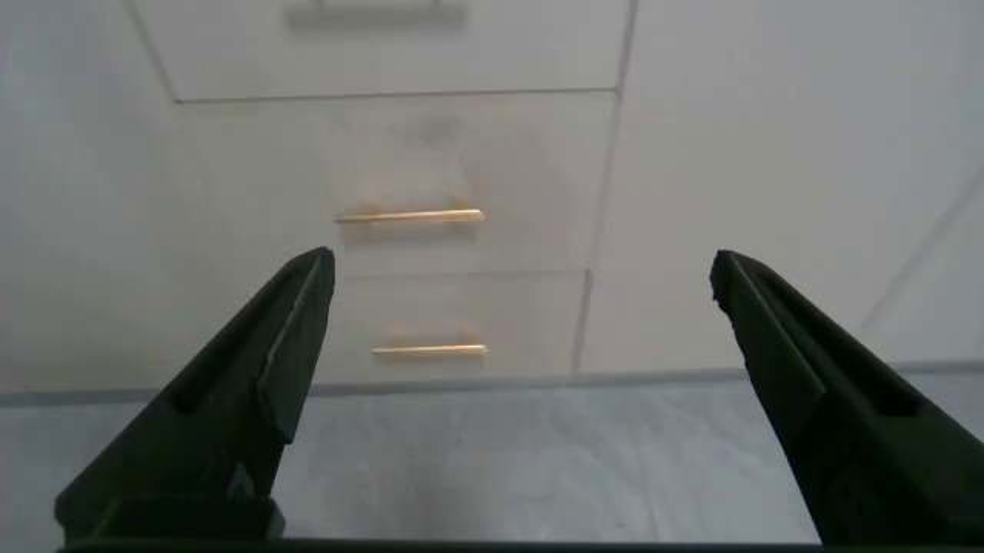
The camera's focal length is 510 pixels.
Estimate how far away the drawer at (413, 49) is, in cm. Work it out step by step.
Actual size ≈ 37.8 cm
Edge pixels: (156, 49), (620, 49)
Size in the image = 620 - 156 = 464 px
Depth = focal length * actual size / size in the image = 510 * 37.8 / 464 = 41.5 cm
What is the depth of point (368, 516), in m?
0.68
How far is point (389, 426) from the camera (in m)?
0.75
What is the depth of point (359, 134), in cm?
46.6
